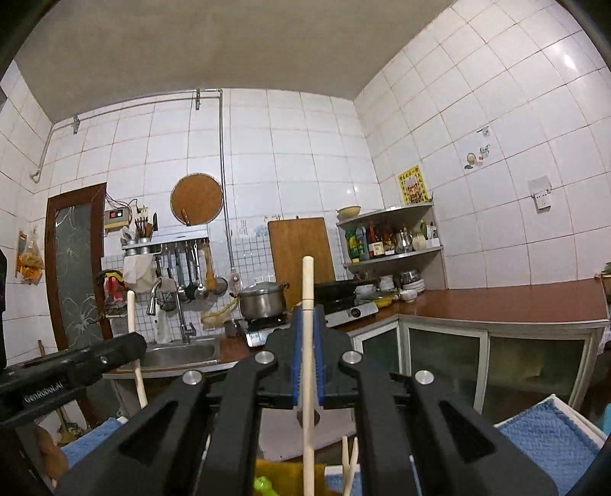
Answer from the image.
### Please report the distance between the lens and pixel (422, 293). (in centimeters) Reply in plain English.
The range from the camera to pixel (422, 293) is 155.3 centimeters.

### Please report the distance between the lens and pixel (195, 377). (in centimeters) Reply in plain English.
The range from the camera to pixel (195, 377) is 6.4 centimeters.

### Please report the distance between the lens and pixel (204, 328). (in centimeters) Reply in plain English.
The range from the camera to pixel (204, 328) is 129.6 centimeters.

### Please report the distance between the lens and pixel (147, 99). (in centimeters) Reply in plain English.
The range from the camera to pixel (147, 99) is 132.9 centimeters.

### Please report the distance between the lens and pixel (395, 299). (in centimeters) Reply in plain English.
The range from the camera to pixel (395, 299) is 149.1 centimeters.

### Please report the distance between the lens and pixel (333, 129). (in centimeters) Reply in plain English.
The range from the camera to pixel (333, 129) is 194.8 centimeters.

